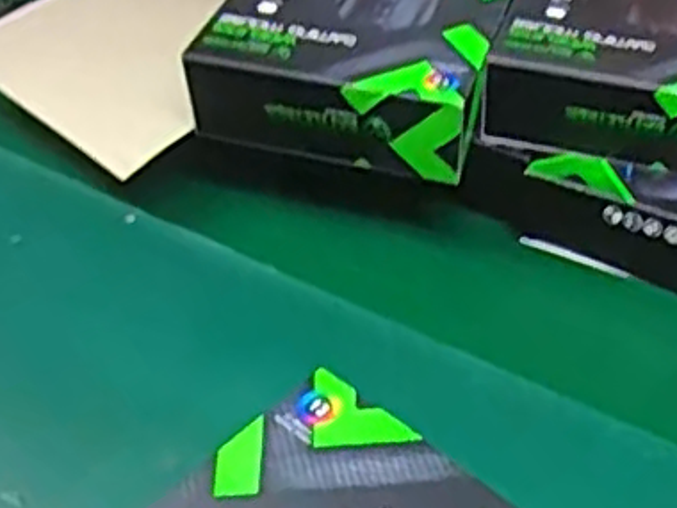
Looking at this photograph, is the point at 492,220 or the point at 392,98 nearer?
the point at 392,98

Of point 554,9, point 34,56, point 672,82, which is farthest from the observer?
point 34,56

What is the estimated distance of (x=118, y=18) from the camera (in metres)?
0.72

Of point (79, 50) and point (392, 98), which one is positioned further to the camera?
point (79, 50)

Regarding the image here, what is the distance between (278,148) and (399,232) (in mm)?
85

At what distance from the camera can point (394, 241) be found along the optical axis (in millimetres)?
587

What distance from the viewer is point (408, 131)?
0.52m

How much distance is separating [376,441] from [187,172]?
25.4 centimetres

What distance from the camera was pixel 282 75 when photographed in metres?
0.53

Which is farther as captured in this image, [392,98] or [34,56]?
[34,56]

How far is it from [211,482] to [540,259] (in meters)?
0.26

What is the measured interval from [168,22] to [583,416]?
0.43 metres

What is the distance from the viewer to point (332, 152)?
1.815 feet

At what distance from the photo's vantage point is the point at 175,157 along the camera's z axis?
1.952 feet

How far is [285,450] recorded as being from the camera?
15.97 inches

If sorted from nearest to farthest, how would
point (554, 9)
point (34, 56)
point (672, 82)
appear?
1. point (672, 82)
2. point (554, 9)
3. point (34, 56)

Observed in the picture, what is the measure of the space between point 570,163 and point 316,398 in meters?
0.22

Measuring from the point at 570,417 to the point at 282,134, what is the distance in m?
0.22

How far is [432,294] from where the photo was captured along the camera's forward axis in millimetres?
598

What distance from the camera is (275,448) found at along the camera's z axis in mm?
406

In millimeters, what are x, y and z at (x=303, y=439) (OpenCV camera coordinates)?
(-14, 77, 409)

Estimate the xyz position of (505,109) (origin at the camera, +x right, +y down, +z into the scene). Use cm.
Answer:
(9.3, -8.0, 54.9)

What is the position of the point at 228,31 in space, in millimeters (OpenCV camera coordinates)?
(-59, -122, 557)
